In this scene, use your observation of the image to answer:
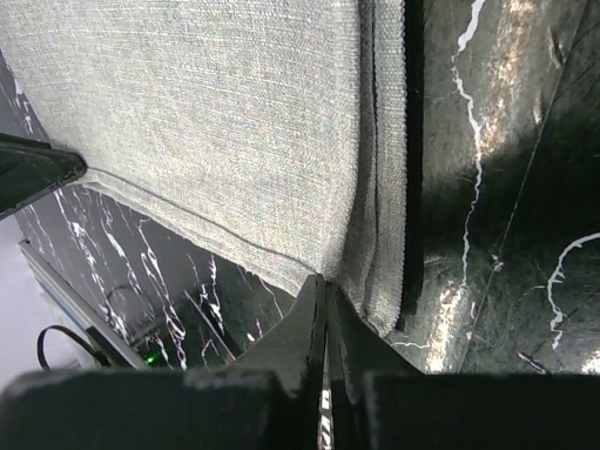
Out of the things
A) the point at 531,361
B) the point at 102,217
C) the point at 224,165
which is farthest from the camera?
the point at 102,217

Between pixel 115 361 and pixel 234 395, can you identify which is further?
pixel 115 361

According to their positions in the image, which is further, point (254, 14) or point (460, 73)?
point (254, 14)

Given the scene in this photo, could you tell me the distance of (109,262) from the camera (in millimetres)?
399

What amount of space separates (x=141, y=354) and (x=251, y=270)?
1.048 ft

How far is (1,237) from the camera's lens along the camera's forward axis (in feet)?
2.262

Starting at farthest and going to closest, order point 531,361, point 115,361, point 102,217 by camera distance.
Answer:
point 115,361 → point 102,217 → point 531,361

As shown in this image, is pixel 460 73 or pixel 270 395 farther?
pixel 460 73

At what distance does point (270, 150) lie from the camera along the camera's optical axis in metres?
0.165

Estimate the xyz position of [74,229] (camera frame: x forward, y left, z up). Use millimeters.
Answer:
(431, 205, -4)

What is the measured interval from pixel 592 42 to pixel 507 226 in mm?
46

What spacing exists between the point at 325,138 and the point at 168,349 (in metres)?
0.311

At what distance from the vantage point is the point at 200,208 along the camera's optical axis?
0.730 ft

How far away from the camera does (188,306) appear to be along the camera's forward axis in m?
0.310

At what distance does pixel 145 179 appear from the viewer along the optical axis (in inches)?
9.94

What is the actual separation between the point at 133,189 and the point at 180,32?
0.122 metres

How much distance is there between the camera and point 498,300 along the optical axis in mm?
126

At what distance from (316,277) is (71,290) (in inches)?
21.31

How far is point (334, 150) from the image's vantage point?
0.141 meters

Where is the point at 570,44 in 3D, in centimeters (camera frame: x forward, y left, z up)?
(8.6, -5.2, 3.5)

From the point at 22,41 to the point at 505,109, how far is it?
0.283m

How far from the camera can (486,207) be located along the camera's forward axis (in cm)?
11.5

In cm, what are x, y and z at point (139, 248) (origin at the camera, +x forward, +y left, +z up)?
(32.6, 11.1, -1.6)
